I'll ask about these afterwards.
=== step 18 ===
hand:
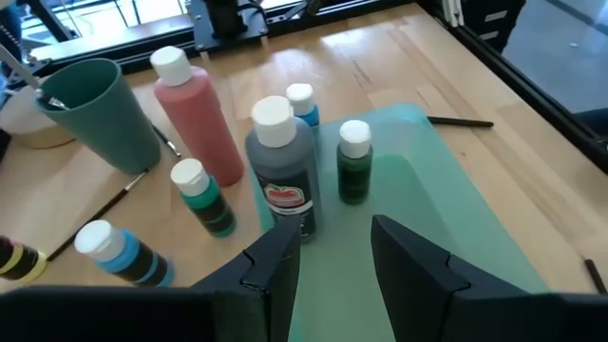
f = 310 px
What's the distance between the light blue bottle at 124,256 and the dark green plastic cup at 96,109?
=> approx. 15.3 centimeters
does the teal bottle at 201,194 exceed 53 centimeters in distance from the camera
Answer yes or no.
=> no
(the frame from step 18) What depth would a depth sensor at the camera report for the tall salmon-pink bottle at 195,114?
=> approx. 27.7 centimeters
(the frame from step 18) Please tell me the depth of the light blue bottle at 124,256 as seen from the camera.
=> approx. 24.6 centimeters
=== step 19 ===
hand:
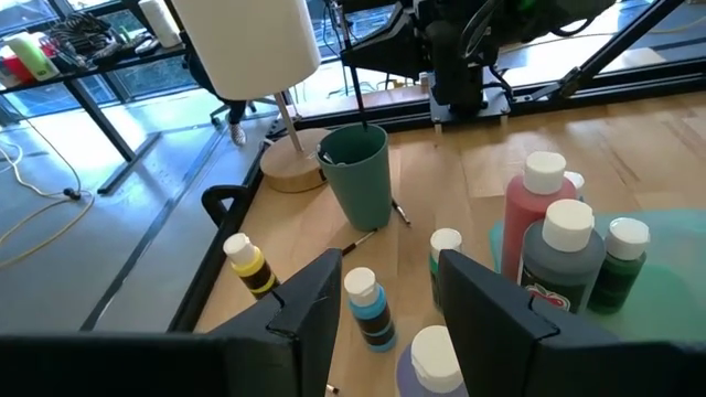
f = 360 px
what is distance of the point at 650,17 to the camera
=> approx. 47.4 centimeters
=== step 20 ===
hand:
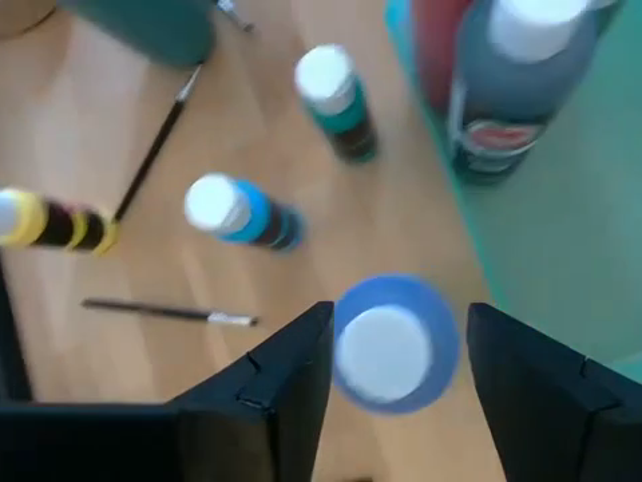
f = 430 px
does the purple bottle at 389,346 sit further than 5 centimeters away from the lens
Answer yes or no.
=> yes
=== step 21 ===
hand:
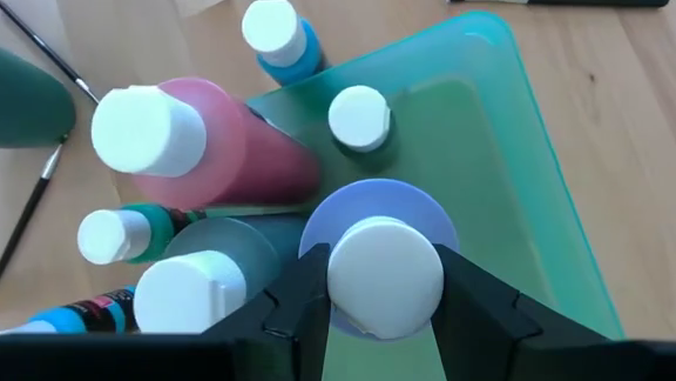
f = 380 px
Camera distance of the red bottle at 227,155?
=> approx. 13.5 centimeters
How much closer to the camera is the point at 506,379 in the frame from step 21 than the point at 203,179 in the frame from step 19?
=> 228.4 centimeters
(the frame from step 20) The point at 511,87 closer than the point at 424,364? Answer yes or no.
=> no
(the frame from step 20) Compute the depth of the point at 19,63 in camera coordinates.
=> approx. 38.6 centimeters
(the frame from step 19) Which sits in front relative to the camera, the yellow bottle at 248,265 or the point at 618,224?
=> the point at 618,224
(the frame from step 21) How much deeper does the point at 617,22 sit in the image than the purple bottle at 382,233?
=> approx. 15.7 centimeters
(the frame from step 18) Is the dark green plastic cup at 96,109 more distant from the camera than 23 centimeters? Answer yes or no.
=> yes
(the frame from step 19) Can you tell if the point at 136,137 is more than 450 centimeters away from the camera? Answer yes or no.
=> no
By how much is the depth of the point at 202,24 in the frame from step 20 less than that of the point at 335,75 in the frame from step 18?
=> 14.9 centimeters
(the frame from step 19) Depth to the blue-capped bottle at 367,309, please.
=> approx. 30.5 centimeters
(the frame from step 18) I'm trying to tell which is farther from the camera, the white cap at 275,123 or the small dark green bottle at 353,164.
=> the small dark green bottle
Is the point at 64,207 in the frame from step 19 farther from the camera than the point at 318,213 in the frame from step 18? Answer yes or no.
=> yes
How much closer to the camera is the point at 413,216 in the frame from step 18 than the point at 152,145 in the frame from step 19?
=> 256.4 centimeters
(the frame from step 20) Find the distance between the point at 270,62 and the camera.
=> approx. 32.9 centimeters
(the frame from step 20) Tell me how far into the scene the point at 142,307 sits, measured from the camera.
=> approx. 32.8 centimeters
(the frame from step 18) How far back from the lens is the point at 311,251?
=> approx. 31.1 centimeters
